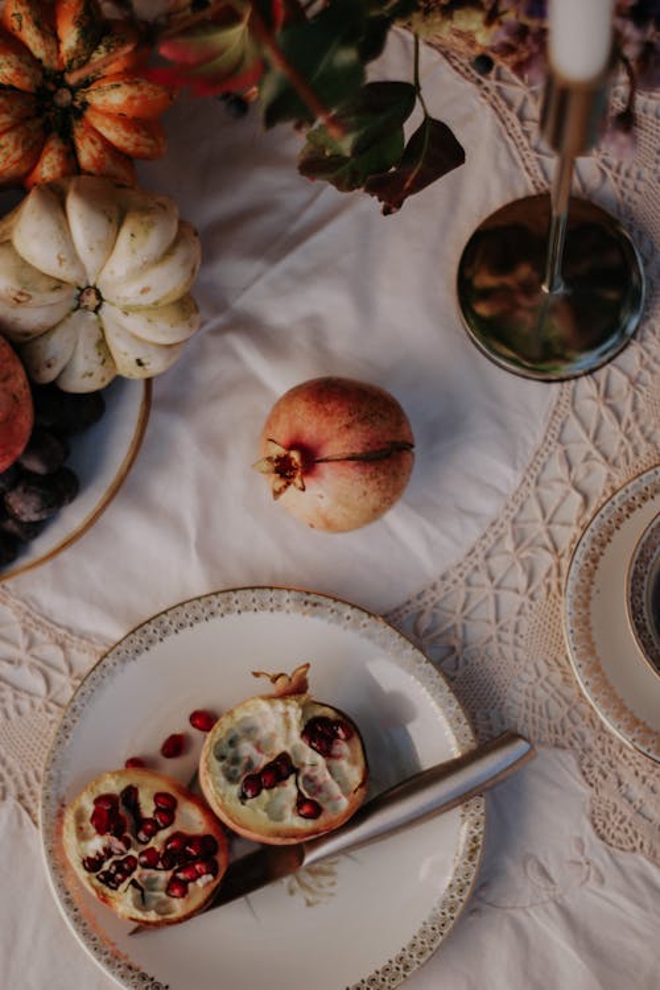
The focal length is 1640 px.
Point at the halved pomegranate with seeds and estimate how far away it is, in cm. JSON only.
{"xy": [284, 764], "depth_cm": 75.2}
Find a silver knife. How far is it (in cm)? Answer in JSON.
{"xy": [380, 816], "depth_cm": 76.0}
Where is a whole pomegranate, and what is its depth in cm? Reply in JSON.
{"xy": [337, 452], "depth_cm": 74.1}
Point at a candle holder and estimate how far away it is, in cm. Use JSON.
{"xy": [555, 262], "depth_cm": 73.6}
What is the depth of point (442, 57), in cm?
79.4
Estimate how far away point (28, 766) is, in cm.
79.0
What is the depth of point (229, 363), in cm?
79.9
